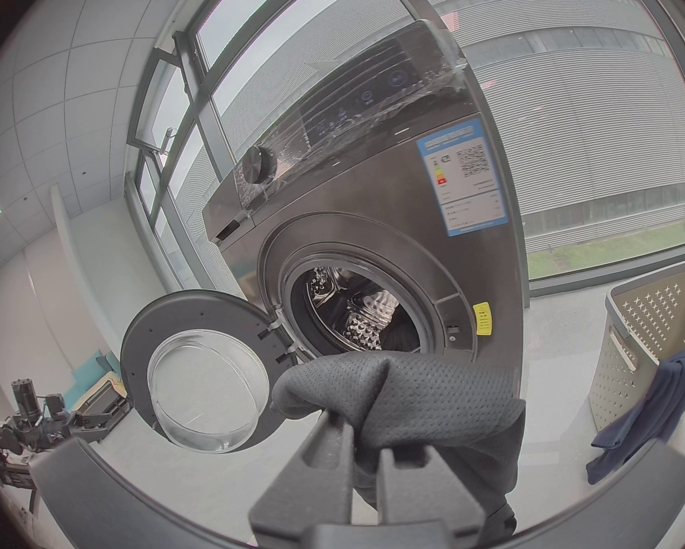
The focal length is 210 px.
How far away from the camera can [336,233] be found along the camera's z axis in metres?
0.30

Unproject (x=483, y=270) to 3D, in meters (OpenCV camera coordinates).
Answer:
(0.163, -0.005, 0.212)

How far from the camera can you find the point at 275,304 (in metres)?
0.49

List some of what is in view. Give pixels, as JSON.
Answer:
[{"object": "blue garment", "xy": [658, 408]}]

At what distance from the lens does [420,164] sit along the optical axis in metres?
0.20

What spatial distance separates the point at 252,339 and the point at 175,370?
193 millimetres

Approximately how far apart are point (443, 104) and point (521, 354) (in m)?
0.33

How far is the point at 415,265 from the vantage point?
0.861ft

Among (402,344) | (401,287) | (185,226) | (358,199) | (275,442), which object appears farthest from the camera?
(185,226)

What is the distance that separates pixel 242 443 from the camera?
373 mm

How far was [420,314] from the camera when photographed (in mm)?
291

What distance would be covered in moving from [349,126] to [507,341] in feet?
1.12

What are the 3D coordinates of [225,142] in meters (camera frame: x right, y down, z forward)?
(-0.905, -0.993, 1.332)

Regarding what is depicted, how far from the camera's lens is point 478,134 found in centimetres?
15.3

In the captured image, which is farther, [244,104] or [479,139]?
[244,104]

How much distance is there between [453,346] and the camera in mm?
287

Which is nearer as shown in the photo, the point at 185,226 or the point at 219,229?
the point at 219,229

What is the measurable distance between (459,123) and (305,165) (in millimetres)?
190
